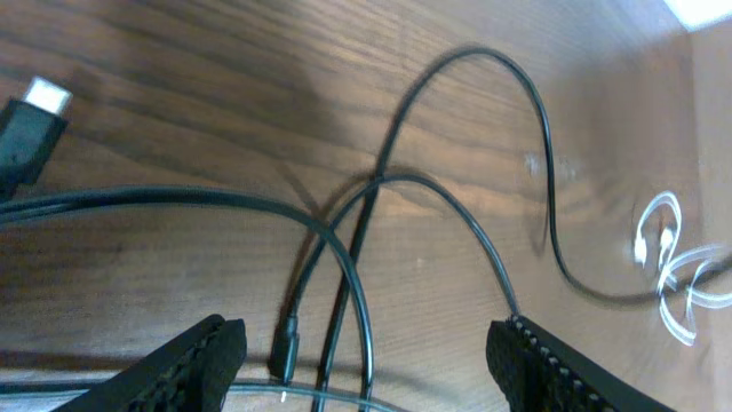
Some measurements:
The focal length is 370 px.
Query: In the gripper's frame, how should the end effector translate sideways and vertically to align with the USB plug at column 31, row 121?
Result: Left: 10.1 centimetres / up: 4.6 centimetres
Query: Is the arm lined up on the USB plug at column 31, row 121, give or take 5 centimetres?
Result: No
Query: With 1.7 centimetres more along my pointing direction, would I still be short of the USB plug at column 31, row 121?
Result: Yes
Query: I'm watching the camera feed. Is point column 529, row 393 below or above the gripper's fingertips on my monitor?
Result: Below
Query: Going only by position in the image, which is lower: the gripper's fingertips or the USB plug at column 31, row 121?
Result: The gripper's fingertips
